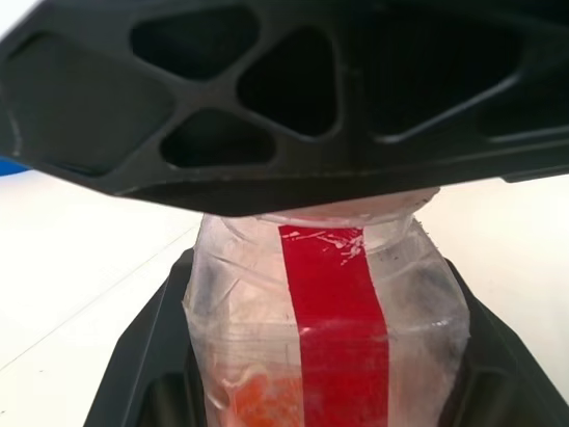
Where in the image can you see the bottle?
[244, 316]

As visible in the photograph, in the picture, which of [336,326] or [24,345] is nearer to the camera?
[336,326]

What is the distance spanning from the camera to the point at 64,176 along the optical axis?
61mm

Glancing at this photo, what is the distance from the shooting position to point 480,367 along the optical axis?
0.060m

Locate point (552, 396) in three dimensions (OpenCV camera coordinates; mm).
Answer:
(38, 26, 60)

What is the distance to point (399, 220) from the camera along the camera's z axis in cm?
6.2

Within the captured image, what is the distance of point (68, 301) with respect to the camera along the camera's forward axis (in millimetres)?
277

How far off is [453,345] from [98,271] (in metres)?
0.301

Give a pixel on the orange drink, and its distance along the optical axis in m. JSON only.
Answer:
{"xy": [261, 416], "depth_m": 0.062}

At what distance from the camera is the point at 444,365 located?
0.061m

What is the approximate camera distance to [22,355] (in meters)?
0.233

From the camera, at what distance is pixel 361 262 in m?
0.061

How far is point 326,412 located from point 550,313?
0.283 meters

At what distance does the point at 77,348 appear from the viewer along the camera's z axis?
0.790 ft

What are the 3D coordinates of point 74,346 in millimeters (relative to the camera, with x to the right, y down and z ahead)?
(-128, 81, 242)

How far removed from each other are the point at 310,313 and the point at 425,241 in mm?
24

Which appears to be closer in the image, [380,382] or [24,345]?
[380,382]
